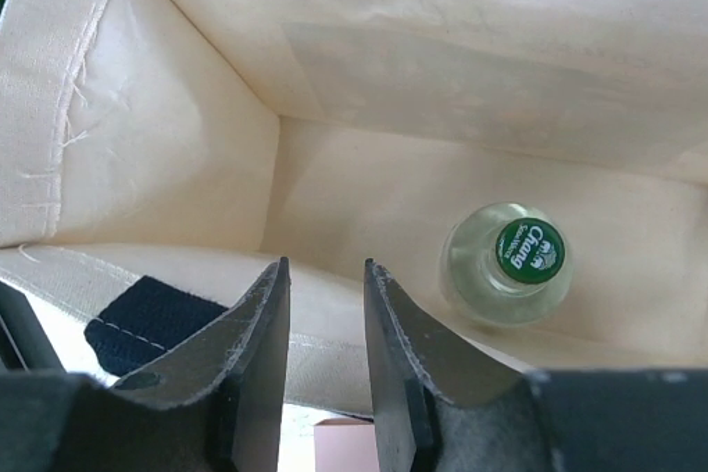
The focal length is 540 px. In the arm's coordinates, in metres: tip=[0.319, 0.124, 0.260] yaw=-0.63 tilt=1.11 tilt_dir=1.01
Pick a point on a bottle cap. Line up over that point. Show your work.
Bottle cap: at (528, 242)
Going straight down, the gripper lands at: (376, 311)
Offset right in the image ≈ 0.071 m
Offset up in the image ≈ 0.021 m
Image right, in the arm's axes = (cos(yaw), sin(yaw)) = (cos(-0.63), sin(-0.63)) = (0.808, -0.589)
Image up, in the arm's axes = (-sin(yaw), cos(yaw)) = (0.589, 0.808)
Move = offset right × image right + offset up × image up = 0.071 × (0.808, -0.589) + 0.021 × (0.589, 0.808) = (0.070, -0.025) m
Goal = tip + move = (0.319, 0.124) + (0.070, -0.025) = (0.389, 0.099) m
Length of the move = √(0.070² + (-0.025)²) = 0.074 m
Lined up before the move (within 0.02 m)? 0.074 ≥ 0.02, so no
